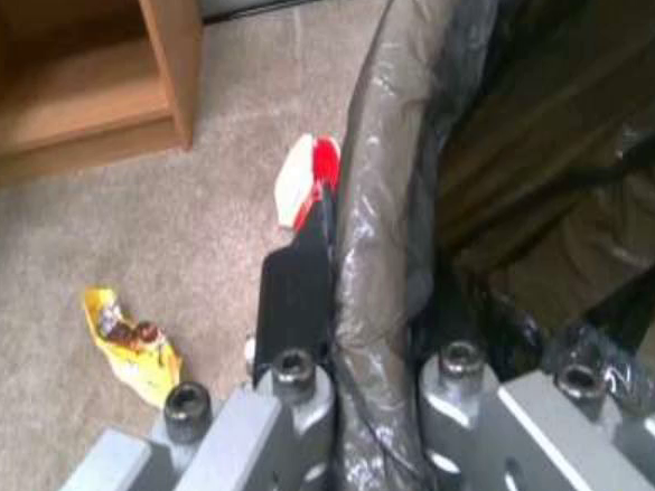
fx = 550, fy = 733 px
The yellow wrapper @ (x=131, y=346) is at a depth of 25.4 inches.
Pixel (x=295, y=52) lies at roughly 39.0 inches from the camera.
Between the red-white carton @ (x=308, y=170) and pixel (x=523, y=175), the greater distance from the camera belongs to the red-white carton @ (x=308, y=170).
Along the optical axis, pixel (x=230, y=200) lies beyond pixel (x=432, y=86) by 26.6 inches.
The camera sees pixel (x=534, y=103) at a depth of 7.5 inches.
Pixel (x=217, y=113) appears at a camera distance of 36.0 inches.
